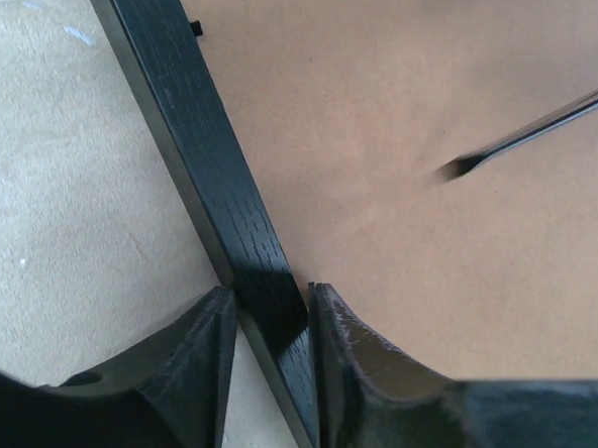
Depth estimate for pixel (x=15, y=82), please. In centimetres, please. 12.5 centimetres.
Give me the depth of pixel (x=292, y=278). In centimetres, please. 14.7 centimetres.
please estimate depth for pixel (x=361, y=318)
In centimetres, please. 17.1 centimetres.
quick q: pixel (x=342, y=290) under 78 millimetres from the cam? Nope.
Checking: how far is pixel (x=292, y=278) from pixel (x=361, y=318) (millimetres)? 40 millimetres.
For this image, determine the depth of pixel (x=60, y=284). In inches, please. 5.4 inches.
